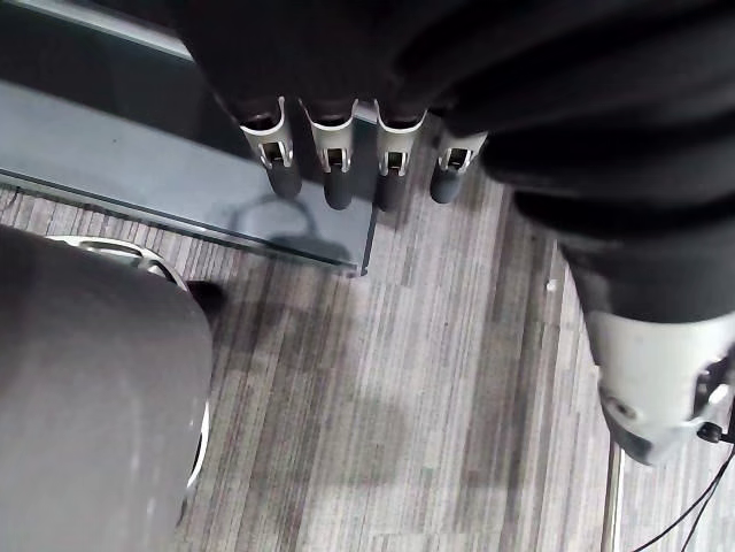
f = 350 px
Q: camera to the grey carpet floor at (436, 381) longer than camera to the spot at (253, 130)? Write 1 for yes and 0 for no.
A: 1
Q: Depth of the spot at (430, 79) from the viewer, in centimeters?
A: 6.5
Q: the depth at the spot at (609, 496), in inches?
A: 26.1
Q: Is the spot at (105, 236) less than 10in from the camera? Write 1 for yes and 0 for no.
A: 0
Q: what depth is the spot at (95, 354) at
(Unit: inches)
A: 5.4
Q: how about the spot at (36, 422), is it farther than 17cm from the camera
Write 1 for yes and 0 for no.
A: 0
